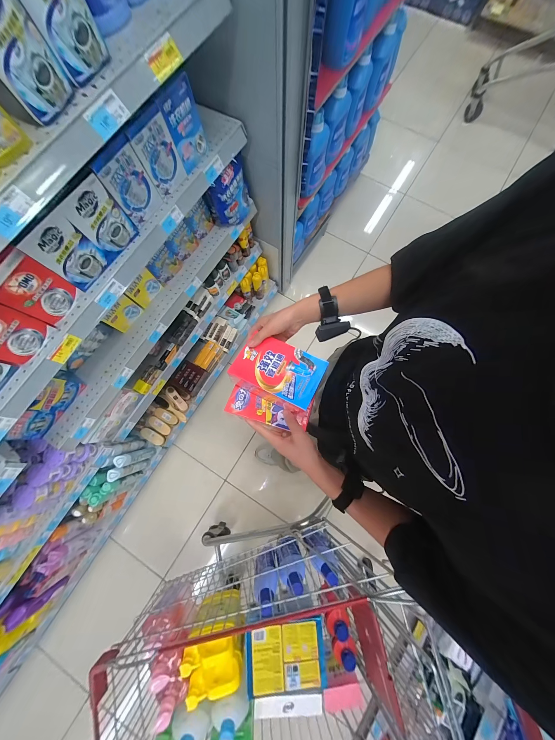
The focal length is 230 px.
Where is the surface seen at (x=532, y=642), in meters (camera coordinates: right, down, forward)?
(0.174, 0.186, 0.159)

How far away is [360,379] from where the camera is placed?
379 millimetres

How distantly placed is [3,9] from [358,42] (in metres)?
1.099

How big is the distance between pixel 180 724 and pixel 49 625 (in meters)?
1.310

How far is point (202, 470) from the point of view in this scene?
1.392 meters

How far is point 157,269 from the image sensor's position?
2.756ft

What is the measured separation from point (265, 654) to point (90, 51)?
4.695 feet

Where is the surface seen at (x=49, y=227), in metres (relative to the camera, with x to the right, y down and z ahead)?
(-0.479, -0.299, 0.490)

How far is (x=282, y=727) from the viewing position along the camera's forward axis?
0.675 metres

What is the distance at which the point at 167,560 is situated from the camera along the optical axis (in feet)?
4.251

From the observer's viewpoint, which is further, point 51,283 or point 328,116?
point 328,116

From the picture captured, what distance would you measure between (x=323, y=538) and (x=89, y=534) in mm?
1146

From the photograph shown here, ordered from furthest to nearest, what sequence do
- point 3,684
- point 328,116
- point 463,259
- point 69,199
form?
point 3,684, point 328,116, point 69,199, point 463,259

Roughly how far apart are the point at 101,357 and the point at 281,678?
1.139m

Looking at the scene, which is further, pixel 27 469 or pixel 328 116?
pixel 328 116

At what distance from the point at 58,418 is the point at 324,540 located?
102.9 cm

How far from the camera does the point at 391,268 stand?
0.432m

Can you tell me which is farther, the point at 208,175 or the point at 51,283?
the point at 208,175

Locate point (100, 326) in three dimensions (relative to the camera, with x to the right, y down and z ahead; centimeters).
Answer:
(-62.0, -15.1, 81.9)

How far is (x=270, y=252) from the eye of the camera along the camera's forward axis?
50.74 inches

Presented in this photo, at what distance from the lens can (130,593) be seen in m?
1.394

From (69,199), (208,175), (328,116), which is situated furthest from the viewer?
(328,116)

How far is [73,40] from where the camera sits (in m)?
0.387
